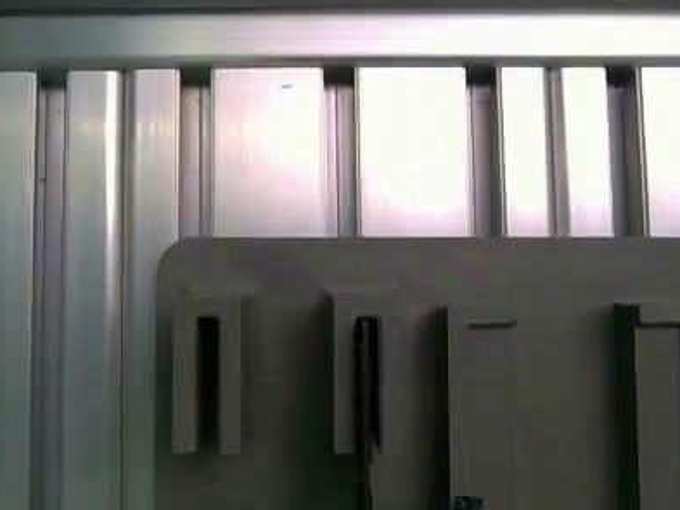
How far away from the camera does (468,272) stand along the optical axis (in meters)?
0.181

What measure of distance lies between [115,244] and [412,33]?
10.0 cm

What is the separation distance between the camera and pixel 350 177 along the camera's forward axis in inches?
7.39

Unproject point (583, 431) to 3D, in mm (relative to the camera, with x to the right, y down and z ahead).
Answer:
(63, 46, 182)

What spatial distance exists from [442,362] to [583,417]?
0.136 ft

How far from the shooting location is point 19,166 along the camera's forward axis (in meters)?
0.180

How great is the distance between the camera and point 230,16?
18.5cm

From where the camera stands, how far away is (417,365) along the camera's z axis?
0.179 m

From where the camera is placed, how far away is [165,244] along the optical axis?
183 millimetres

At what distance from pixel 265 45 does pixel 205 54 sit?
0.017 metres

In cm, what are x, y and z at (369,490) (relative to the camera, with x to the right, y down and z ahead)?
(0.7, 5.5, 16.2)

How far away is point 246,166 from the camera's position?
0.603 ft

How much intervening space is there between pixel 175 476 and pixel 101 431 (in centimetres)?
2.4

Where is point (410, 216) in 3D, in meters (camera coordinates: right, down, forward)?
(0.019, -0.010, 0.187)

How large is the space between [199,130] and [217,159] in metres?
0.011

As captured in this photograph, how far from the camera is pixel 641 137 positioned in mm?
193

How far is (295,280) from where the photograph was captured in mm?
178

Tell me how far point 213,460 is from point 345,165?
0.085 m
